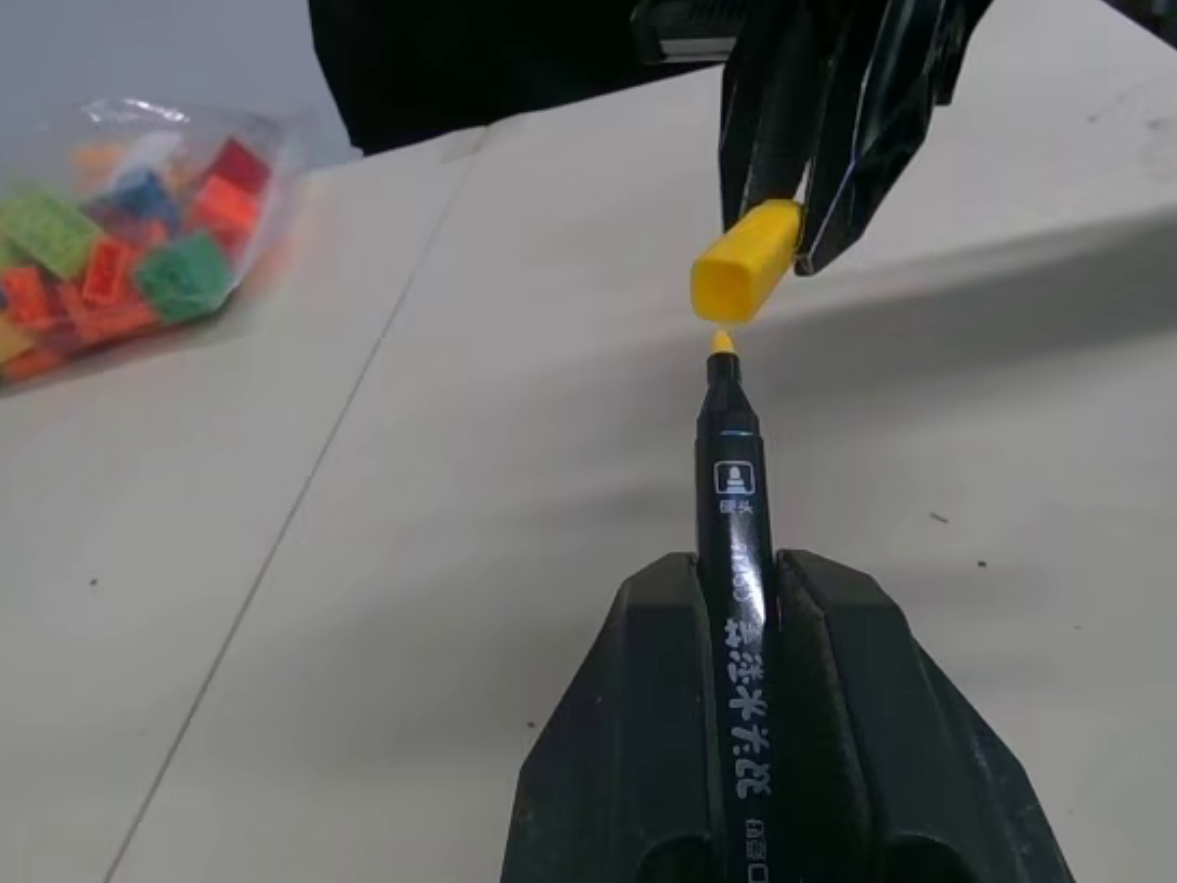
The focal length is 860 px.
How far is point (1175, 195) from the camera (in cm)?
31.9
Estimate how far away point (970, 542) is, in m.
0.216
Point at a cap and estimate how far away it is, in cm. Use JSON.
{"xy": [745, 258], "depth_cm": 12.4}
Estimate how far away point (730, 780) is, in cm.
7.7
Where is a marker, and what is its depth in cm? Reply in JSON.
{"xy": [732, 620], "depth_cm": 8.7}
